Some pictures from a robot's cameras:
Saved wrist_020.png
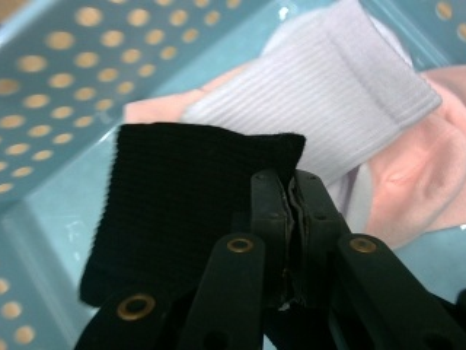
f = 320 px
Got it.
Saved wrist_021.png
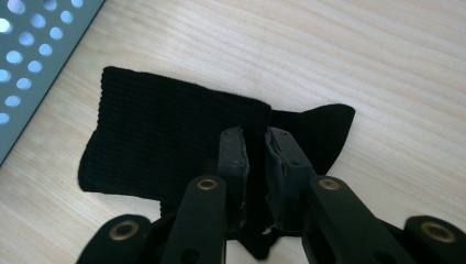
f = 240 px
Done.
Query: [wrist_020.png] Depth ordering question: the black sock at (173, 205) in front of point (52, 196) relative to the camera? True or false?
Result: true
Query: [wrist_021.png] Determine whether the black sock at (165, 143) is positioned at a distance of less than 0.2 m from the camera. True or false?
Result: true
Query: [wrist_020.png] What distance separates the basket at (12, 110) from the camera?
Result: 0.146 m
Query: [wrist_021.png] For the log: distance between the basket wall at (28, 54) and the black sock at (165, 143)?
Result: 0.118 m
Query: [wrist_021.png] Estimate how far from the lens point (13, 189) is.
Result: 0.190 m
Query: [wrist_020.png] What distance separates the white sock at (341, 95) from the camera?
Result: 0.144 m
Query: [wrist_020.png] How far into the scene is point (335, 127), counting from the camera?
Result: 0.143 m
